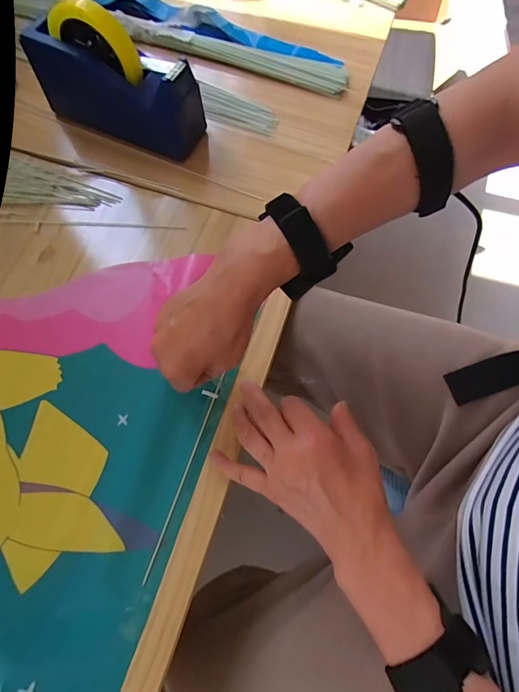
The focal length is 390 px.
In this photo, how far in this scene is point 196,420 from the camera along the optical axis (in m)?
0.39

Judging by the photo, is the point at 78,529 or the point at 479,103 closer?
the point at 479,103

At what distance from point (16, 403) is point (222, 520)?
12.57 inches

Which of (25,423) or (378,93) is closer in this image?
(25,423)

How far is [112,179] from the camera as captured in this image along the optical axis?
1.613ft

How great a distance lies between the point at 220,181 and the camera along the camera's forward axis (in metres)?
0.49

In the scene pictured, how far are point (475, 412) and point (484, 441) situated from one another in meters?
0.03

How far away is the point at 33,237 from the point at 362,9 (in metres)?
0.62

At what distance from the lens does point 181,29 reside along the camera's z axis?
1.847 feet

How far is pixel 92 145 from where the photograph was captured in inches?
20.08

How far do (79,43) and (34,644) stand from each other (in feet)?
1.99

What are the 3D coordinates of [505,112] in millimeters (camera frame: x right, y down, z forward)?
(145, -138, 225)

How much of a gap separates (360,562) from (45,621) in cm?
26.9

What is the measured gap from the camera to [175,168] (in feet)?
1.62

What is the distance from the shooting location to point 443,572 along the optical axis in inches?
12.99

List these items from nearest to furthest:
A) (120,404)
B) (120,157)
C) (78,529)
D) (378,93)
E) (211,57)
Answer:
(78,529) < (120,404) < (120,157) < (211,57) < (378,93)

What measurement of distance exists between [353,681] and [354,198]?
0.42 metres

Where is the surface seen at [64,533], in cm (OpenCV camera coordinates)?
(-17.3, 16.7, 35.0)

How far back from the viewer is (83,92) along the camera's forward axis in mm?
465

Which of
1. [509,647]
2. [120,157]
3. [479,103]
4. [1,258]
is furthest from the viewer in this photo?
[120,157]

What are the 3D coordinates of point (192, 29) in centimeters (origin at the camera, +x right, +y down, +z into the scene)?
(-10.0, -46.9, 56.7)

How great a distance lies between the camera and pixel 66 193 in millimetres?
480

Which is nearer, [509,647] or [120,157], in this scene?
[509,647]
